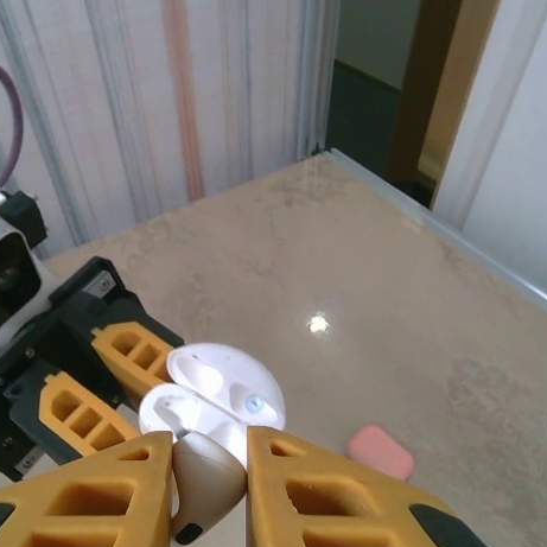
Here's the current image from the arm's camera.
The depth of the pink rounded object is 457 mm.
